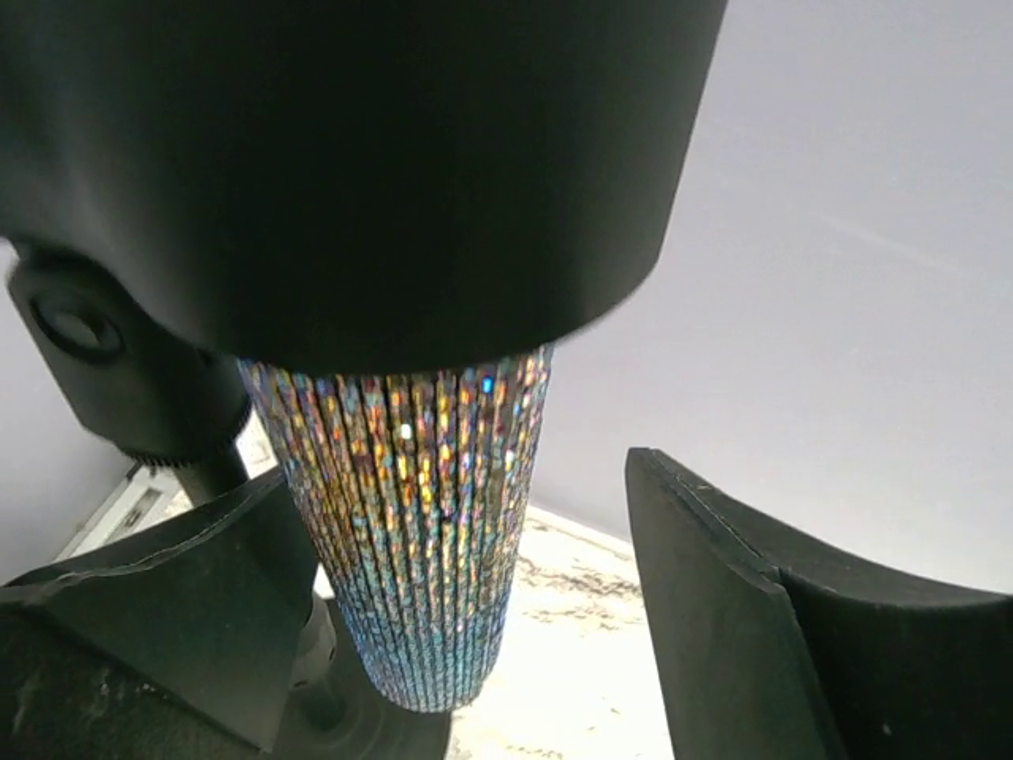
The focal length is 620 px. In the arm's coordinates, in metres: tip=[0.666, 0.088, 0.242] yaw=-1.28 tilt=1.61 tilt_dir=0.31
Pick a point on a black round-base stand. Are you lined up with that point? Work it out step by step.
Black round-base stand: pixel (374, 729)
Where the gripper would land if lowered vertically: (391, 697)
Offset right in the picture ≈ -0.006 m
Offset up in the picture ≈ -0.014 m
Picture right, in the arm's axes = (cos(yaw), sin(yaw)) = (cos(-1.28), sin(-1.28)) = (0.287, -0.958)
Picture up, in the arm's axes = (-sin(yaw), cos(yaw)) = (0.958, 0.287)
Move = offset right * picture right + offset up * picture up = -0.006 * (0.287, -0.958) + (-0.014) * (0.958, 0.287) = (-0.015, 0.002) m
New position = tip + move = (0.666, 0.088) + (-0.015, 0.002) = (0.651, 0.090) m
Length of the move = sqrt((-0.015)^2 + 0.002^2) = 0.015 m
Lined up (within 0.02 m)? 0.015 < 0.02, so yes
